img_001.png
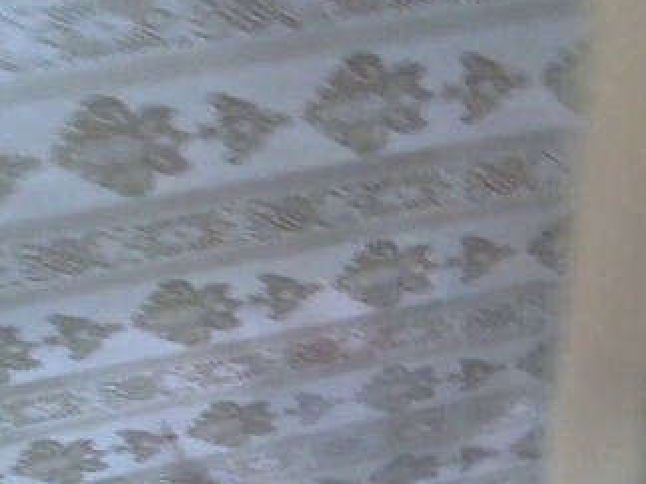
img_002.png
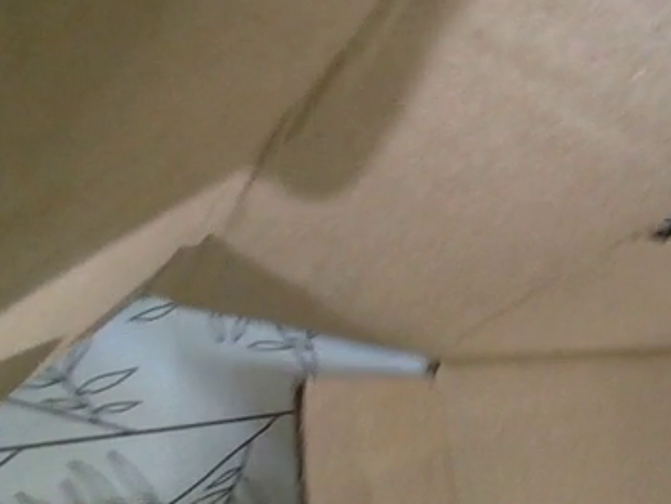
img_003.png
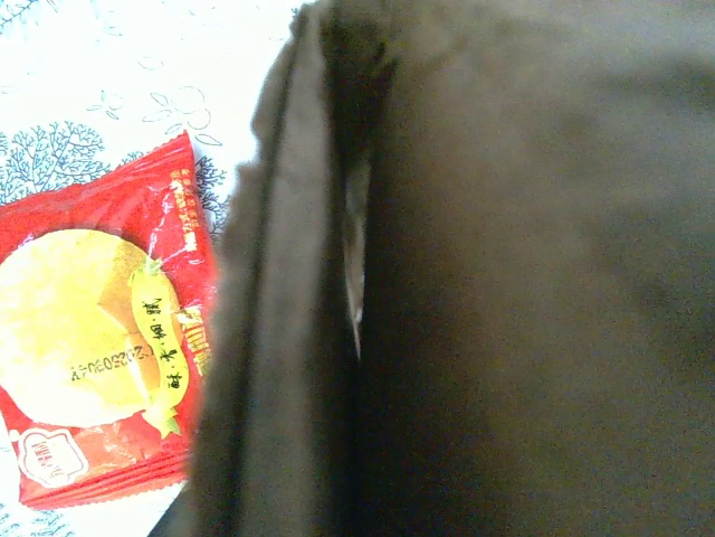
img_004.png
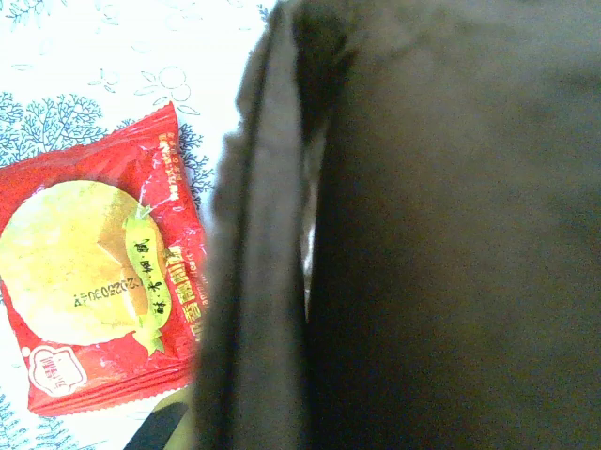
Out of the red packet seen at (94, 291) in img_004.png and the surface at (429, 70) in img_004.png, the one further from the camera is the surface at (429, 70) in img_004.png.
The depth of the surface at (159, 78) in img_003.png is 15.0 centimeters.
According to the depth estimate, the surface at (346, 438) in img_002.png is 12.9 centimeters from the camera.
